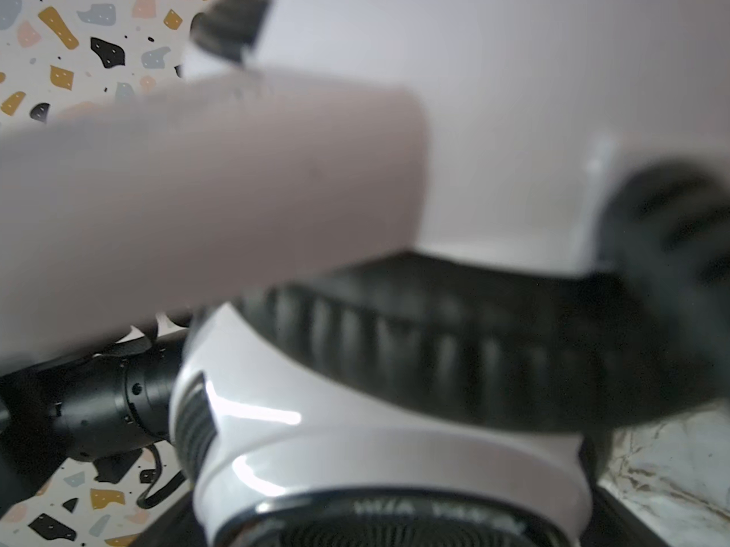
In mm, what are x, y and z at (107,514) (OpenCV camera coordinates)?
(-371, 328, 578)

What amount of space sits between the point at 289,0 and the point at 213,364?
2.04 inches

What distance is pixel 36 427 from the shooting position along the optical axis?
0.22 metres

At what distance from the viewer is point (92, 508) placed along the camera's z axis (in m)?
0.57

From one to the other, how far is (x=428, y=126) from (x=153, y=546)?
0.283 feet

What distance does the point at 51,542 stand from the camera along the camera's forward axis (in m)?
0.56

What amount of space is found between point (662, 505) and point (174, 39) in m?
0.71

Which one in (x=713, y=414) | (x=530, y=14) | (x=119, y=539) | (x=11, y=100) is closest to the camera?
(x=530, y=14)

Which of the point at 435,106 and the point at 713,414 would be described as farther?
the point at 713,414

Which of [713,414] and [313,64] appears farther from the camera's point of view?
[713,414]

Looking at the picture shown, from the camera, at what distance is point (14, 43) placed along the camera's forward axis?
53.9 centimetres

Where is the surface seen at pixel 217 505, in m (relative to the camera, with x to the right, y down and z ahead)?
(-0.025, 0.037, 0.066)

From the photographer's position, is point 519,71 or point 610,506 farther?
point 610,506

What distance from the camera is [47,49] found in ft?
1.79

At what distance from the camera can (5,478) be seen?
0.20 metres

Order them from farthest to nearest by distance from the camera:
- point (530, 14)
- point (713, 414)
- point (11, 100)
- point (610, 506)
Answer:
point (11, 100), point (713, 414), point (610, 506), point (530, 14)

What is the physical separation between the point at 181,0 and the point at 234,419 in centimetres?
66.5

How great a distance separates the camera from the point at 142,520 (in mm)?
588

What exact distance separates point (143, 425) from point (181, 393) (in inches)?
6.90

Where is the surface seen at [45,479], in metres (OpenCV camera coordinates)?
(-0.169, 0.104, 0.216)

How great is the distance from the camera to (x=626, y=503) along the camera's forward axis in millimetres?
225

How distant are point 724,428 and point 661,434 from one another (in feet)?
0.11

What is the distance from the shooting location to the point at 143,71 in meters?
0.56
